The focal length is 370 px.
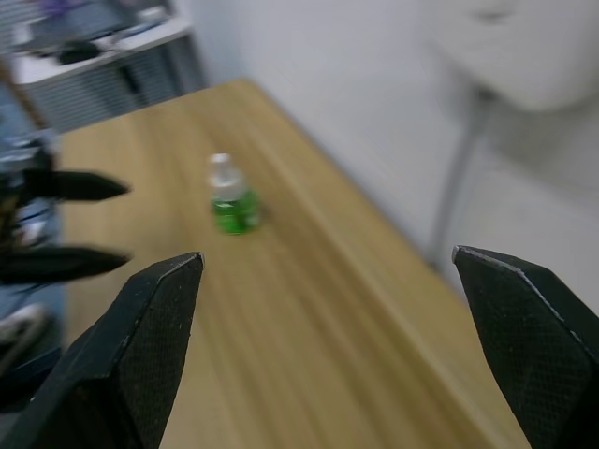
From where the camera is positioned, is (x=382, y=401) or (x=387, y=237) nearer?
(x=382, y=401)

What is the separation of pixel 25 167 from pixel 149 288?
269 mm

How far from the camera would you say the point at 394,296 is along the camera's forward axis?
353 millimetres

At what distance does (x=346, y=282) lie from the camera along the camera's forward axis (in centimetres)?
37.1

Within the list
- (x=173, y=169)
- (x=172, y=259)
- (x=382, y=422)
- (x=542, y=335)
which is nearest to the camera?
(x=542, y=335)

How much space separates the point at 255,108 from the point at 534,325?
634 millimetres

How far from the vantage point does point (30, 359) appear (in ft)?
2.94

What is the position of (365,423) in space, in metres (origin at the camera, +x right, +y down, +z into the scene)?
(0.051, 0.155, 0.280)

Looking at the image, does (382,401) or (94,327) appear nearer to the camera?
(94,327)

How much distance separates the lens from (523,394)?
74 mm

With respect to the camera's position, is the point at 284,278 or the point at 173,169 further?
the point at 173,169

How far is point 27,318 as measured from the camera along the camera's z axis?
0.92 metres

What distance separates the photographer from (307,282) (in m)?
0.38

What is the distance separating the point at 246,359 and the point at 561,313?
0.30 meters

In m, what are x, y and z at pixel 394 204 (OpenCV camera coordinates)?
(0.114, -0.022, 0.436)

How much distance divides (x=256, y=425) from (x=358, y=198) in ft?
0.91

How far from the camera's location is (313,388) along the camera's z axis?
0.30 m

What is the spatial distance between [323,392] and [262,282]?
12.7 centimetres

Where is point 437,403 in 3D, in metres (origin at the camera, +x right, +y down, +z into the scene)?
(0.109, 0.142, 0.284)

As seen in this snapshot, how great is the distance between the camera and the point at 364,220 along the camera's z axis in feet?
1.41

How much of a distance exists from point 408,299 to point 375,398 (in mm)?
99

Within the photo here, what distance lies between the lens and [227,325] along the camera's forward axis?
0.35 meters

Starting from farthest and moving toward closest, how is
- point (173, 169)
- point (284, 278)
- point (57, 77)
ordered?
point (57, 77) → point (173, 169) → point (284, 278)
